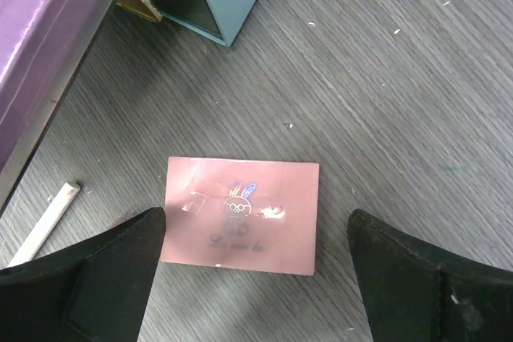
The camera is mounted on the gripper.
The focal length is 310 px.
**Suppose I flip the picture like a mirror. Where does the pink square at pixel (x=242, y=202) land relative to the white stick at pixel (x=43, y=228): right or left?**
Left

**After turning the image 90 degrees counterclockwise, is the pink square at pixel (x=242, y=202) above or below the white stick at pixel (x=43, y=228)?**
Above

